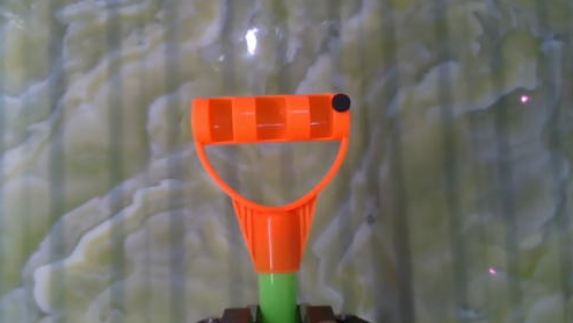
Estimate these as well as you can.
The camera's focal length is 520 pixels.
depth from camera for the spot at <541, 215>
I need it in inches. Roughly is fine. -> 15 inches.
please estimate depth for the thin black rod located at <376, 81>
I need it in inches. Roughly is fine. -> I can't answer that: there isn't a thin black rod in the photo.
